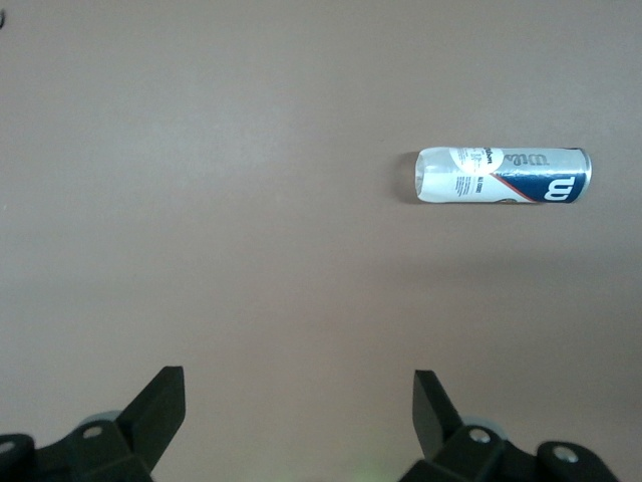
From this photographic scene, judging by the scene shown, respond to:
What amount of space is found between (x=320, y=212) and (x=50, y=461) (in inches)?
20.08

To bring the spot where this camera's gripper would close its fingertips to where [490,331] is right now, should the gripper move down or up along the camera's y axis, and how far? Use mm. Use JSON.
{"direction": "down", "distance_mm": 75}

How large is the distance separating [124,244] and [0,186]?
0.215 metres

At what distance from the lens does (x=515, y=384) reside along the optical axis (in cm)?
63.0

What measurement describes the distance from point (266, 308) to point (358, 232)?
0.632 feet

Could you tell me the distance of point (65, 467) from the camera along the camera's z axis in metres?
0.098

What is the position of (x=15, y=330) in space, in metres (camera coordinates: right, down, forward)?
(-0.526, 0.146, 0.657)

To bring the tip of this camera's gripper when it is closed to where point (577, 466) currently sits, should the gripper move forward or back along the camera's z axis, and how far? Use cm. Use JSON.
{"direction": "back", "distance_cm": 7.3}

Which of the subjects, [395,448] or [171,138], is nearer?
[171,138]

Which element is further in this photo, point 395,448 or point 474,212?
point 395,448

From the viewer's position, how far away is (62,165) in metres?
0.600

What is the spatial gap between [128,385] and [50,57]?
0.532m

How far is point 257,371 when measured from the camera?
64.9cm

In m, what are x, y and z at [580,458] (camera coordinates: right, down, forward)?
(0.062, 0.052, 0.094)

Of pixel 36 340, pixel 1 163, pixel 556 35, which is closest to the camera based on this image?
pixel 556 35

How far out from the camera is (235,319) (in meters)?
0.633

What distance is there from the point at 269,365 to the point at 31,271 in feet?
1.384

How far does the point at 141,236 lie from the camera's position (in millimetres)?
615

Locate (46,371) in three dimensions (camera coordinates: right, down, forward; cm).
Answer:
(-48.2, 21.8, 66.9)

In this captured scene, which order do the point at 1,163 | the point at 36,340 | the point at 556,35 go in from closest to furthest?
1. the point at 556,35
2. the point at 1,163
3. the point at 36,340

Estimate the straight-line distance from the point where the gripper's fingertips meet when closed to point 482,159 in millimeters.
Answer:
438

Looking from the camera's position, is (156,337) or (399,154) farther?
(156,337)

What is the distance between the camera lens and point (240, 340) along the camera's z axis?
0.640 meters

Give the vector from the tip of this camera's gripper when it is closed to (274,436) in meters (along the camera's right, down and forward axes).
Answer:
(-0.076, 0.269, 0.507)

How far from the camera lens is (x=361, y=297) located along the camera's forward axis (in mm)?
616

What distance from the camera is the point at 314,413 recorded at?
65.9cm

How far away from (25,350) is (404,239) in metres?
0.669
